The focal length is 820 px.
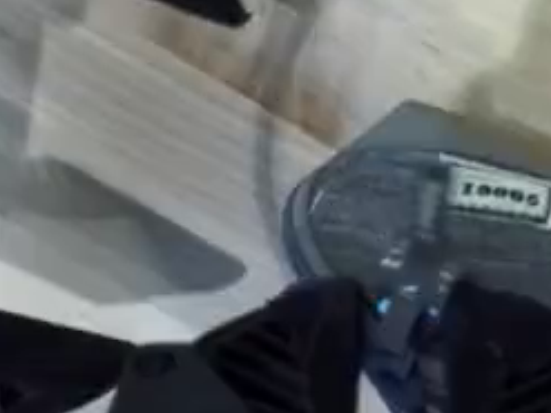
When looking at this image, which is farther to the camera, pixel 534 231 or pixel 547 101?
pixel 547 101

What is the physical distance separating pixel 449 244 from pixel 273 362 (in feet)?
0.307

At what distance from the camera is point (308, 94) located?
0.920ft

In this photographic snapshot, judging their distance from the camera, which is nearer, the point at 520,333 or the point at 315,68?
the point at 520,333

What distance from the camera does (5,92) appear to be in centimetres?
31.5

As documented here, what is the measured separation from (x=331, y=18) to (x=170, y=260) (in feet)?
0.355

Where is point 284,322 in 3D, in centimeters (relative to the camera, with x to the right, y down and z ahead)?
(0.2, 2.2, 15.4)

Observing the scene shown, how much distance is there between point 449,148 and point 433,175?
12 mm

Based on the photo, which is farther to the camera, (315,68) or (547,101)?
(315,68)

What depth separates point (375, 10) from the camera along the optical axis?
266 millimetres

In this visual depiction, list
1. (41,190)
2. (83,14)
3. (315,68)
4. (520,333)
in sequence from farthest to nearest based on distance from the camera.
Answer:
(41,190), (83,14), (315,68), (520,333)

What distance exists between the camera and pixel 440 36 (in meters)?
0.262

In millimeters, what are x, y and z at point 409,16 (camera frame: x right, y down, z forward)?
(44, -62, 264)

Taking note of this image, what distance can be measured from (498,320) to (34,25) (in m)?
0.216

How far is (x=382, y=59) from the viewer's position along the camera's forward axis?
0.885 feet

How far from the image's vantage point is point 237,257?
305mm

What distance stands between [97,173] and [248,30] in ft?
0.261

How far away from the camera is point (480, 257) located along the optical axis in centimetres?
21.9

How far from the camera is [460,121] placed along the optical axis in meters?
0.262

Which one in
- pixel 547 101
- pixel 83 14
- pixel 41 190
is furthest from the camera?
pixel 41 190

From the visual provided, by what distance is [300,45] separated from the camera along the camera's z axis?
277 mm

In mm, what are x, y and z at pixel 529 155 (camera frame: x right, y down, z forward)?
(84, -17, 262)

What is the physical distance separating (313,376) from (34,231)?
8.32 inches
